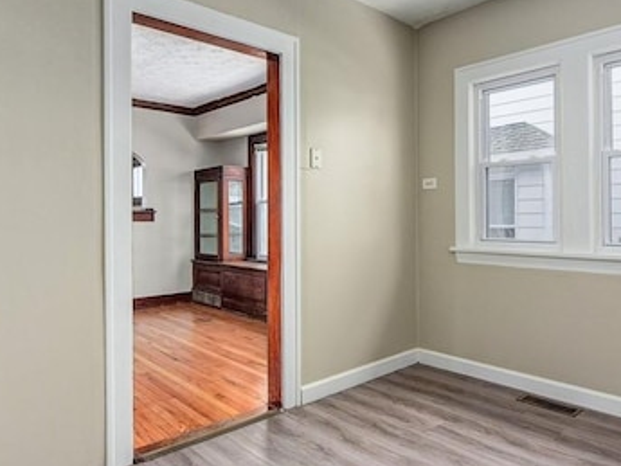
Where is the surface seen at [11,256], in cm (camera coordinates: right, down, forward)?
(-112, 8, 194)

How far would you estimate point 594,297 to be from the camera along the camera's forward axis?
264cm

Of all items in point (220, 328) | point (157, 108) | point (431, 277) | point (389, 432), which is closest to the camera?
point (389, 432)

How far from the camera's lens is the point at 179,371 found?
11.7ft

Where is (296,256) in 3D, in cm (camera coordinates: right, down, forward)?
(-7, 13, 285)

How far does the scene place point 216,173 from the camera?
241 inches

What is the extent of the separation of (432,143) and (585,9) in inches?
49.4

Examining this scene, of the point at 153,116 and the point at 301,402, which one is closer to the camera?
the point at 301,402

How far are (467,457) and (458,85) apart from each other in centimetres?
234

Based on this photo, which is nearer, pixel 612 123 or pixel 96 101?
pixel 96 101

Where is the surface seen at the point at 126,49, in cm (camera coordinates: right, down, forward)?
(-80, -82, 220)

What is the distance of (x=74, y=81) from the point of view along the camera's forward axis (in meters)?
2.05

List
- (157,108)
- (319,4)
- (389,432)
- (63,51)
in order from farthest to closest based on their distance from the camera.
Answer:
(157,108)
(319,4)
(389,432)
(63,51)

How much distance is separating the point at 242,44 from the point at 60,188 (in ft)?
3.90

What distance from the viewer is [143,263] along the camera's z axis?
6.13 m

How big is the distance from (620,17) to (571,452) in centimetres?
226

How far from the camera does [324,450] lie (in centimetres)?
233

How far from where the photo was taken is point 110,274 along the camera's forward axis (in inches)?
85.0

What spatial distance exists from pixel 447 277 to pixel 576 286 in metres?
0.90

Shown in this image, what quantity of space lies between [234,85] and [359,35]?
7.93 feet

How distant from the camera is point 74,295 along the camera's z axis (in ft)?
6.85

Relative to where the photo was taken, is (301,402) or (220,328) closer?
(301,402)

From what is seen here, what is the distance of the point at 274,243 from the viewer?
2856mm
